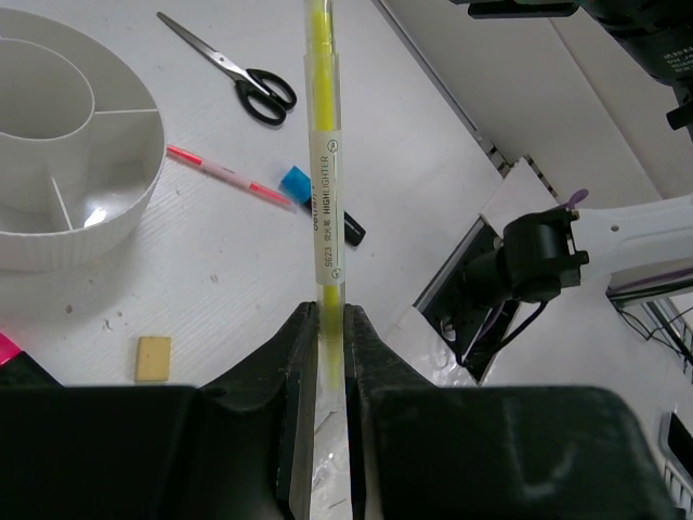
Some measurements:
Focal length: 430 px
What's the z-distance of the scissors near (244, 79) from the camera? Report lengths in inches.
17.4 inches

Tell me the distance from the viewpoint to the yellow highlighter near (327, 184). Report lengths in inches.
5.3 inches

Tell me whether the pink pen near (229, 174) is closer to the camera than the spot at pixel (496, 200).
Yes

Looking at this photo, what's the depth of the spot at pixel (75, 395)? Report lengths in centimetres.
3.4 centimetres

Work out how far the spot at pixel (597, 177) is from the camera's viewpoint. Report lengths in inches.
27.2 inches

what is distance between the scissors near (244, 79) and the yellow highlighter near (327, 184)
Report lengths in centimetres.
36.6 centimetres

